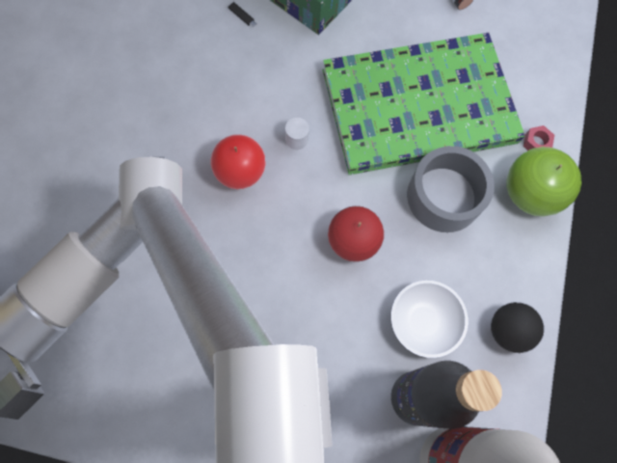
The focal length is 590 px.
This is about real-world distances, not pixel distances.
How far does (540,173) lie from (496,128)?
0.324 feet

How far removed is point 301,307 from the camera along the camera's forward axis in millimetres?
690

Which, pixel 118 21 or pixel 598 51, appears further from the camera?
pixel 598 51

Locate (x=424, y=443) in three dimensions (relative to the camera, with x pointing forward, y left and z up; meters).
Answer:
(0.647, -0.127, -0.232)

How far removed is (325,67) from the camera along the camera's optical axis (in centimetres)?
76.0

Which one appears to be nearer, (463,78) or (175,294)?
(175,294)

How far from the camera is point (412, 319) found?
68.6 centimetres

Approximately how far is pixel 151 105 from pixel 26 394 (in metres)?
0.394

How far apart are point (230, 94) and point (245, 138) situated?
10.7 centimetres

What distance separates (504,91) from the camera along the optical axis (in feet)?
2.490

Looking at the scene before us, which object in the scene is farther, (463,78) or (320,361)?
(463,78)

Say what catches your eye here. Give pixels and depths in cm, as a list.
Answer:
- ball [517,327]: 63.7 cm
- cylinder [297,133]: 72.2 cm
- book [420,101]: 75.0 cm
- nut [541,134]: 75.8 cm

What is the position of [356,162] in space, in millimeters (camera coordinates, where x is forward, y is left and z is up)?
(722, -58, 84)

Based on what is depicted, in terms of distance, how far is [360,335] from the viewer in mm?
683

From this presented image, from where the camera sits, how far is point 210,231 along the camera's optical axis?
714mm

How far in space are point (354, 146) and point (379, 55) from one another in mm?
134

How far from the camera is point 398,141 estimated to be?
733 millimetres

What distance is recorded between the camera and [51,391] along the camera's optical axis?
2.143 ft
